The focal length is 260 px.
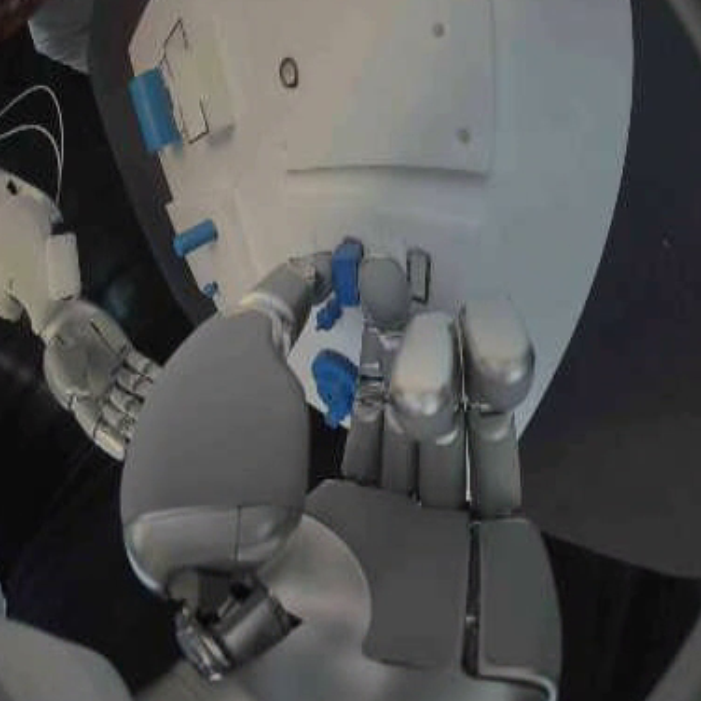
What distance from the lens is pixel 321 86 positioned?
0.090 m

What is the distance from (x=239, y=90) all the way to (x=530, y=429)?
246mm

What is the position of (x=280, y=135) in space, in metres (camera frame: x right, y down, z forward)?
(-0.038, -0.097, 0.119)

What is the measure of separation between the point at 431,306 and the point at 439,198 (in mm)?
44

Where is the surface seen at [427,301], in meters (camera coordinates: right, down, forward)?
(0.039, -0.020, 0.124)

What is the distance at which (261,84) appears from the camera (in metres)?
0.105

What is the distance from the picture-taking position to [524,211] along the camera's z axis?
7.9 cm

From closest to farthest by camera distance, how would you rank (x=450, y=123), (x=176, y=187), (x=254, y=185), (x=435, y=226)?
(x=450, y=123)
(x=435, y=226)
(x=254, y=185)
(x=176, y=187)

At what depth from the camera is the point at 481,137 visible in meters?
0.071

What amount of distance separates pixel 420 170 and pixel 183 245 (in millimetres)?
191

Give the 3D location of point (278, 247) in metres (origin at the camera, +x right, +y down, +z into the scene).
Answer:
(-0.052, -0.061, 0.175)

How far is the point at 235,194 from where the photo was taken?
172 mm

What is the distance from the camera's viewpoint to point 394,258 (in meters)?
0.122

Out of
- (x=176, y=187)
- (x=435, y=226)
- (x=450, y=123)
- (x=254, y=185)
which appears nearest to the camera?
(x=450, y=123)

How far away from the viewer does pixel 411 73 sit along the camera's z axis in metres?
0.070

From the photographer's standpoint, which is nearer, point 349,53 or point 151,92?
point 349,53

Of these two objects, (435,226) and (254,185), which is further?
(254,185)

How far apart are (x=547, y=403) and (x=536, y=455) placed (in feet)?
0.131

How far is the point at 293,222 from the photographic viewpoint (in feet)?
0.501

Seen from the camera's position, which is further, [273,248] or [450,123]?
[273,248]

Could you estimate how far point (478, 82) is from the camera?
0.201 ft

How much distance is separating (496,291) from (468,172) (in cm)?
4.4

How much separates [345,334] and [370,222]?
0.253ft
